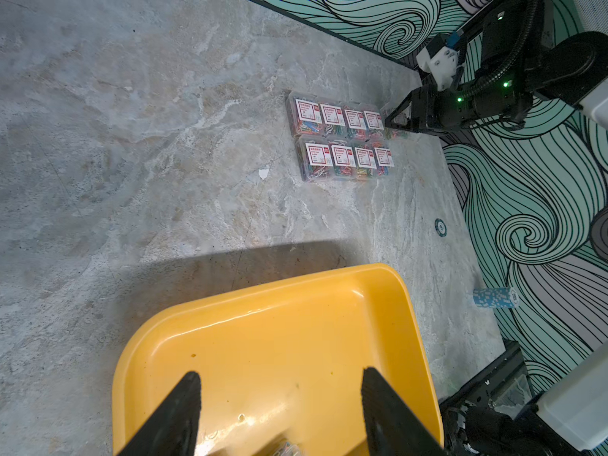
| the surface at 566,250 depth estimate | 59.9 cm |
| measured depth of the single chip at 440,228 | 60.0 cm |
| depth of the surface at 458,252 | 61.6 cm |
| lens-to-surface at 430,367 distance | 46.1 cm |
